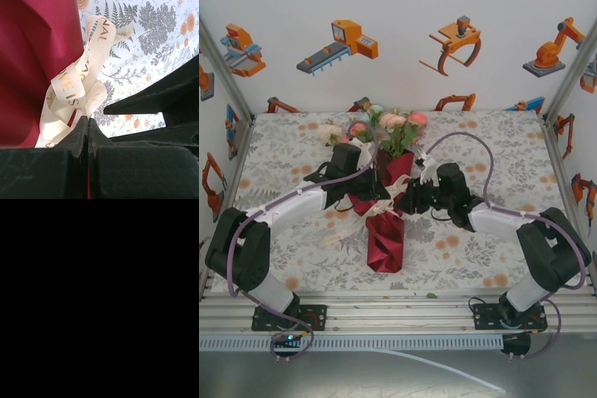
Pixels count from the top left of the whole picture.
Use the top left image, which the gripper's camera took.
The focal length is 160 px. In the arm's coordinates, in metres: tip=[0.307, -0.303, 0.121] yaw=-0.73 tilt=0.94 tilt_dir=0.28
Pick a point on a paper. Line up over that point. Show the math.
Paper: pixel (18, 74)
Where the gripper would land: (45, 106)
Error right in the picture ≈ -0.043 m
Error up in the picture ≈ 0.043 m
Picture right, in the arm's axes = (cos(yaw), sin(yaw)) = (cos(-0.73), sin(-0.73)) = (0.745, -0.667)
Picture up, in the arm's axes = (-sin(yaw), cos(yaw)) = (0.667, 0.745)
Move = error right × picture right + error up × picture up = -0.043 × (0.745, -0.667) + 0.043 × (0.667, 0.745) = (-0.003, 0.061) m
Target = tip + move = (0.307, -0.303) + (-0.003, 0.061) = (0.304, -0.242) m
Distance to move = √((-0.003)² + 0.061²) = 0.061 m
Already lined up (within 0.02 m)? 0.061 ≥ 0.02, so no
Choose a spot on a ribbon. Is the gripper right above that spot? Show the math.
Ribbon: pixel (76, 87)
Where the gripper would land: (45, 106)
Error right in the picture ≈ -0.012 m, ignoring height (the point only appears right of the landing spot because of the viewpoint)
Error up in the picture ≈ 0.030 m
Picture right, in the arm's axes = (cos(yaw), sin(yaw)) = (cos(-0.73), sin(-0.73)) = (0.745, -0.667)
Picture up, in the arm's axes = (-sin(yaw), cos(yaw)) = (0.667, 0.745)
Move = error right × picture right + error up × picture up = -0.012 × (0.745, -0.667) + 0.030 × (0.667, 0.745) = (0.011, 0.030) m
Target = tip + move = (0.307, -0.303) + (0.011, 0.030) = (0.318, -0.273) m
Distance to move = √(0.011² + 0.030²) = 0.032 m
Lined up (within 0.02 m)? 0.032 ≥ 0.02, so no
